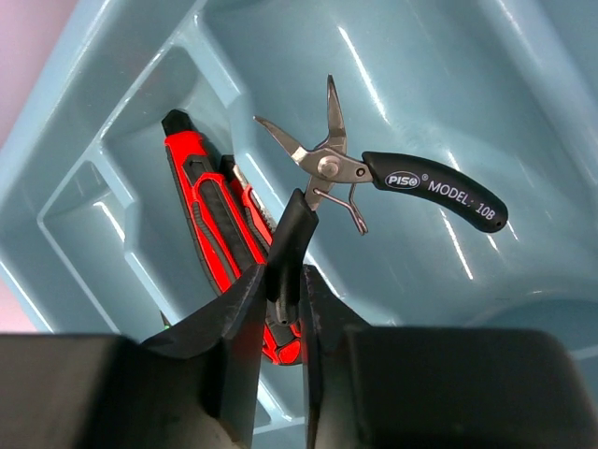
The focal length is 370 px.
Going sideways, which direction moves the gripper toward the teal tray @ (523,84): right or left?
right
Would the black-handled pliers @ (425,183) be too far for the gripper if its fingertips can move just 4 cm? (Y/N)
Y
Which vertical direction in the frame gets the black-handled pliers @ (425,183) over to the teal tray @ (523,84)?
up
